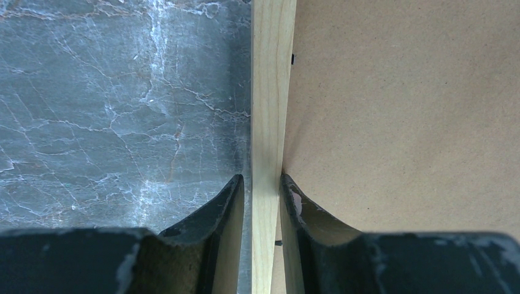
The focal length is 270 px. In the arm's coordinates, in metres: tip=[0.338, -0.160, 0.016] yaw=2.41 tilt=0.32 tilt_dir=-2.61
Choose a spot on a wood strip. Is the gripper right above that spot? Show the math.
Wood strip: pixel (268, 24)
Where the gripper would land: (260, 180)
Error right in the image ≈ 0.004 m
Error up in the image ≈ 0.081 m
Image right, in the arm's axes = (cos(yaw), sin(yaw)) = (cos(2.41), sin(2.41)) = (-0.744, 0.668)
Image up, in the arm's axes = (-sin(yaw), cos(yaw)) = (-0.668, -0.744)
Move = error right × image right + error up × image up = 0.004 × (-0.744, 0.668) + 0.081 × (-0.668, -0.744) = (-0.057, -0.058) m
Target = tip + move = (0.338, -0.160) + (-0.057, -0.058) = (0.281, -0.218) m
Distance to move = √((-0.057)² + (-0.058)²) = 0.081 m
Lined up (within 0.02 m)? 0.081 ≥ 0.02, so no
